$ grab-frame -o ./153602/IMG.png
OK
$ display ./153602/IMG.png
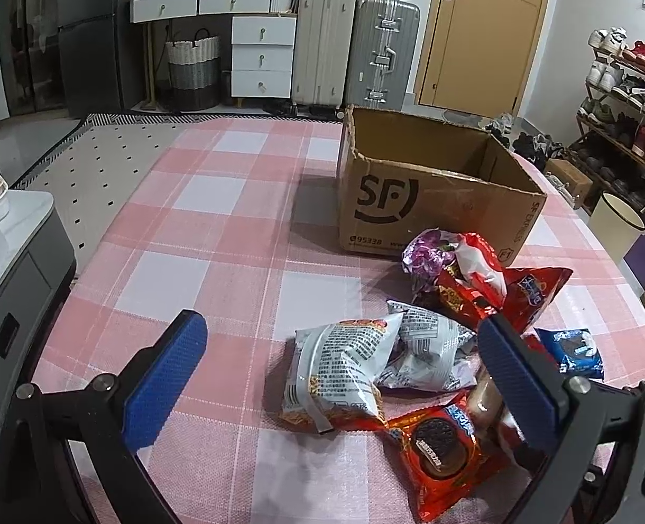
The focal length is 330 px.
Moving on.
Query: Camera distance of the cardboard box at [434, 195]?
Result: The camera is separated from the cardboard box at [434, 195] by 26.9 centimetres.
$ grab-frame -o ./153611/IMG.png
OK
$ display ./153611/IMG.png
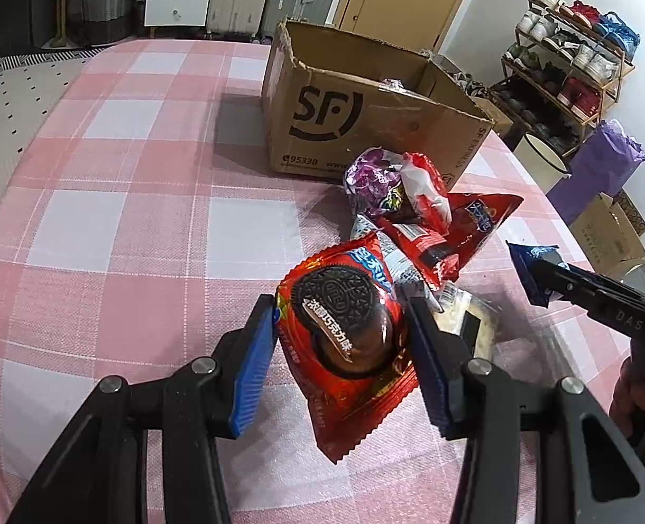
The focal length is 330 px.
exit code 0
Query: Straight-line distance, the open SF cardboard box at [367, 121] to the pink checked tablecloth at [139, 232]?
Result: From the open SF cardboard box at [367, 121] to the pink checked tablecloth at [139, 232] it is 19.9 centimetres.
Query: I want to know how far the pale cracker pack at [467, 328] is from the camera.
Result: The distance between the camera and the pale cracker pack at [467, 328] comes out to 22.6 centimetres.
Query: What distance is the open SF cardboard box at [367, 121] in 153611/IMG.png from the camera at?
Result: The distance between the lens and the open SF cardboard box at [367, 121] in 153611/IMG.png is 24.6 centimetres.
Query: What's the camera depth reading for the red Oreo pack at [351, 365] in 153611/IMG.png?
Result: The depth at the red Oreo pack at [351, 365] in 153611/IMG.png is 10.8 centimetres.
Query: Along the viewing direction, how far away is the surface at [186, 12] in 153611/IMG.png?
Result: The surface at [186, 12] in 153611/IMG.png is at a depth of 119.2 centimetres.
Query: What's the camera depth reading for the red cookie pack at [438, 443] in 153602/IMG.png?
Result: The red cookie pack at [438, 443] in 153602/IMG.png has a depth from the camera of 17.8 centimetres.
